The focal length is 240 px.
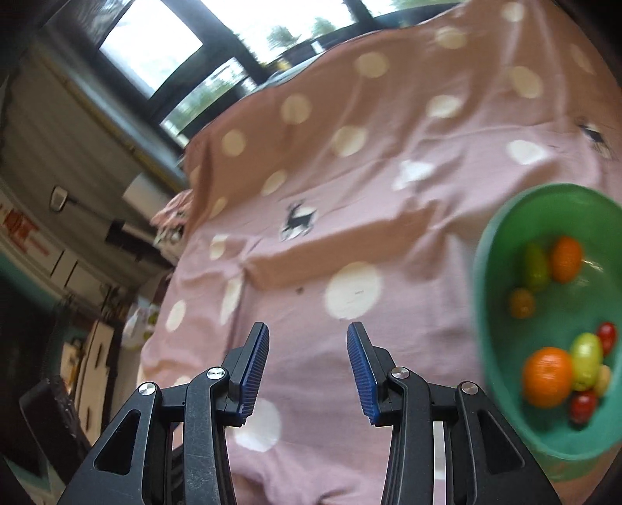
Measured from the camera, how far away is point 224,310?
34.8 cm

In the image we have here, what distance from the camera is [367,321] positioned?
237 millimetres

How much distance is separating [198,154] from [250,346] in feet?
2.09

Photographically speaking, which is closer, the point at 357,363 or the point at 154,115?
the point at 357,363

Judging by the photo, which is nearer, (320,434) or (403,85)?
(320,434)

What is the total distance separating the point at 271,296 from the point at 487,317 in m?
0.27

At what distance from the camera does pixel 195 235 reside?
594 mm

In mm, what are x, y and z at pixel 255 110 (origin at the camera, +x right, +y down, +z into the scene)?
(-132, -374, 477)

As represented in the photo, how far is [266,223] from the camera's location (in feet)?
1.44

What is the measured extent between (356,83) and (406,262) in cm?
39.5

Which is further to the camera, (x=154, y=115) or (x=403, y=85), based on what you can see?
(x=154, y=115)

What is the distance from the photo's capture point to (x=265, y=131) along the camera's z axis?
50.0 cm

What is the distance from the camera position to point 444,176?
26.1 cm

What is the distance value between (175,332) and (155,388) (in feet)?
1.37

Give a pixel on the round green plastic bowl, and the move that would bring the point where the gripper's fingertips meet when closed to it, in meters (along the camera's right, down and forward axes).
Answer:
(486, 311), offset (0.104, -0.010, -0.016)

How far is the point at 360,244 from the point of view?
0.28 metres

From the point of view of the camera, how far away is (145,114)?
90.6 cm

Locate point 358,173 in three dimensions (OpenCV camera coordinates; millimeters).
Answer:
(80, -155, 370)
